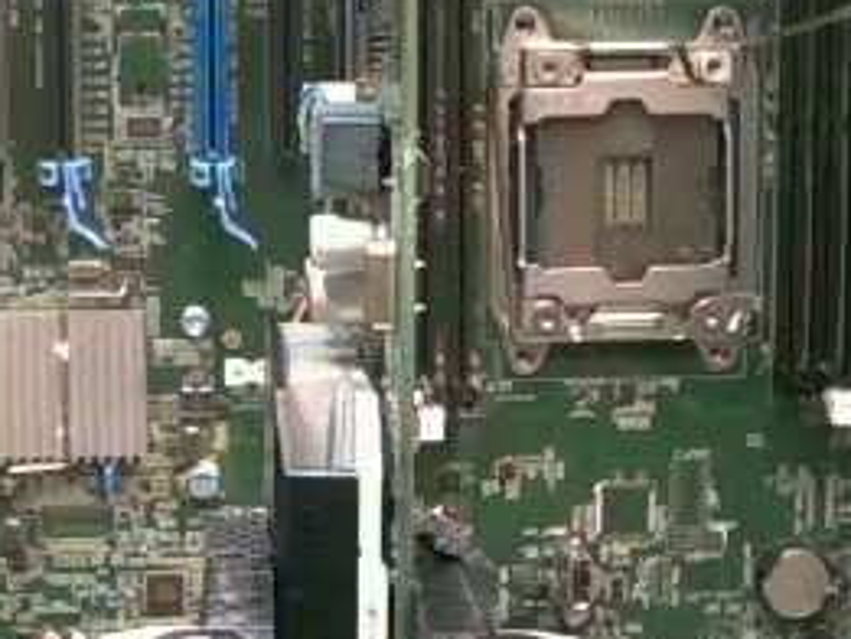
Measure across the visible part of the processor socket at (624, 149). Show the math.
Actual size ≈ 8.3 cm
Edge pixels: (624, 44), (624, 340)
Size in pixels = 340 − 44 = 296 px
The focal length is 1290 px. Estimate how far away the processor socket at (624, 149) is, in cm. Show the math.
Distance = focal length × actual size ÷ size in pixels = 1290 × 8.3 ÷ 296 = 36.2 cm
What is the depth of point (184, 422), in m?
0.363
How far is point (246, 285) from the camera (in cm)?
36.1
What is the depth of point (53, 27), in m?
0.355
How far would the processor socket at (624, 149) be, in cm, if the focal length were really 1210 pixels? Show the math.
Distance = focal length × actual size ÷ size in pixels = 1210 × 8.3 ÷ 296 = 33.9 cm
